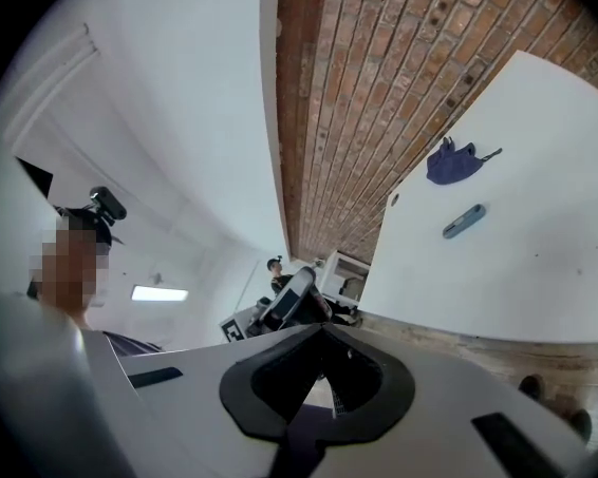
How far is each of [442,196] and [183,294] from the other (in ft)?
11.575

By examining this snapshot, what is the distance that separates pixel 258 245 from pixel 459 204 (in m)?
3.146

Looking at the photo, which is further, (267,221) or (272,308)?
(267,221)

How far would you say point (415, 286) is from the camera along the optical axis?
0.984ft

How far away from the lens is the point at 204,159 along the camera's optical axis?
1.073m

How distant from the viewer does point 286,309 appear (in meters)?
0.202

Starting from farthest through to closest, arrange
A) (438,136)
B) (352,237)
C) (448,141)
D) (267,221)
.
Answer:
(267,221)
(352,237)
(438,136)
(448,141)

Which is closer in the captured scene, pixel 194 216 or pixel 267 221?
pixel 267 221

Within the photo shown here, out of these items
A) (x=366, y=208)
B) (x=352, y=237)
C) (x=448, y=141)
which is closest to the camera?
(x=448, y=141)

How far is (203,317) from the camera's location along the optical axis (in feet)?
10.341

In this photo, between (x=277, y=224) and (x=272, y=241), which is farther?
(x=272, y=241)

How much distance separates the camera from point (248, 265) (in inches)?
137.35

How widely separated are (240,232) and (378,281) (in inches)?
105.44

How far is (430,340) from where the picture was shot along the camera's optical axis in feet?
2.430

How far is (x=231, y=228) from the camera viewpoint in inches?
108.17

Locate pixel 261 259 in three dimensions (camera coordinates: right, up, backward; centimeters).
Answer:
(-83.9, -44.1, -353.4)

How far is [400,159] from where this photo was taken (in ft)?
1.944

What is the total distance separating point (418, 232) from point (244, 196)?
1.342 metres

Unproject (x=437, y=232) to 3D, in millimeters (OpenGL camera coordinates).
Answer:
(319, 19, -289)

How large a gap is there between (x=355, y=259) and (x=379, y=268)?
1.494m

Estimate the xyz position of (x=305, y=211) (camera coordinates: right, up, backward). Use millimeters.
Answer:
(61, 252, -1450)

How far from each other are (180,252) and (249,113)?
2776 millimetres

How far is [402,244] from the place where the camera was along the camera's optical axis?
1.442 feet
